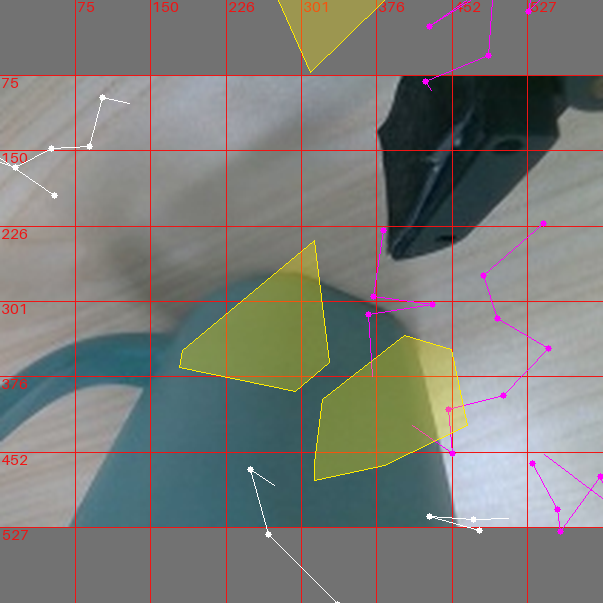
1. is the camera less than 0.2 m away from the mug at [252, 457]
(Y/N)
Y
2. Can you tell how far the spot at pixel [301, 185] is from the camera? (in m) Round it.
0.15 m
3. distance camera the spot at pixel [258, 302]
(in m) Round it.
0.15 m
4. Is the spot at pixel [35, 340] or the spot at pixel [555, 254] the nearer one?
The spot at pixel [555, 254]
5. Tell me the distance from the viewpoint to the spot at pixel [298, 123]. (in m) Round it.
0.14 m
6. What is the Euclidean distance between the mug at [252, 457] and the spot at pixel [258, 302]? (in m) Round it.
0.05 m
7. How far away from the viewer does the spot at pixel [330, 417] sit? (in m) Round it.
0.13 m
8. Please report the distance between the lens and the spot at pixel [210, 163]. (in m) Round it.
0.15 m
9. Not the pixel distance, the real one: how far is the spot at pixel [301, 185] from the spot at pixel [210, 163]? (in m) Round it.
0.02 m
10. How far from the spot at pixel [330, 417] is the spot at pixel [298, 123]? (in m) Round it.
0.06 m
